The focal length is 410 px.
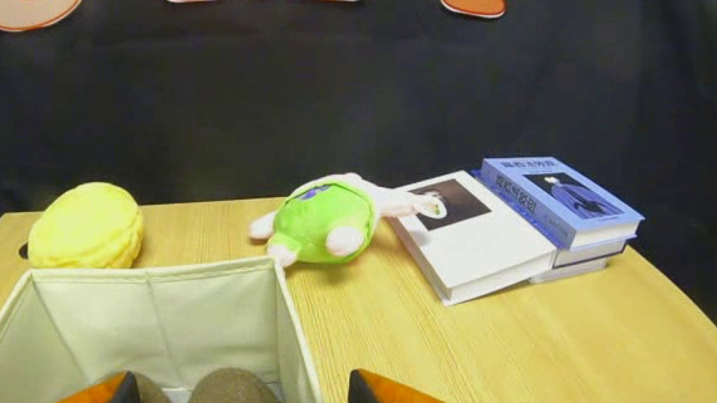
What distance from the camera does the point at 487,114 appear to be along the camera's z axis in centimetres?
83.3

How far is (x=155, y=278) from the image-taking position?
0.237 m

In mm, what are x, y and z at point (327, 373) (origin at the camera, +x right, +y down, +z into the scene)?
(-21, 187, 362)

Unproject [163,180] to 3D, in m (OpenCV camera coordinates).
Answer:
(-0.360, -0.048, 0.707)

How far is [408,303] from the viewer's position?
18.76 inches

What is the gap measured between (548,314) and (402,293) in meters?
0.198

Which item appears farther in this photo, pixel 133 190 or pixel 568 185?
pixel 133 190

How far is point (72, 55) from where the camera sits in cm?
54.5

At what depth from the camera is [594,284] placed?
53.4 cm

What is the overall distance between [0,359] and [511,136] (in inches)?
37.35

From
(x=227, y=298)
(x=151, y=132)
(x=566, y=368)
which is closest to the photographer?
(x=227, y=298)

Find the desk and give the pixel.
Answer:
(536,357)

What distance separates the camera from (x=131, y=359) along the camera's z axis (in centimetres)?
26.6

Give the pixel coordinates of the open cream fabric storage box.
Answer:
(155, 319)

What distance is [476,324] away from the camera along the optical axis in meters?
0.447

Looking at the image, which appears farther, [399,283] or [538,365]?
[399,283]

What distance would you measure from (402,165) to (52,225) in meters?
0.640

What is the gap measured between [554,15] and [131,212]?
3.103 ft

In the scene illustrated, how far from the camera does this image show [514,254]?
491 millimetres
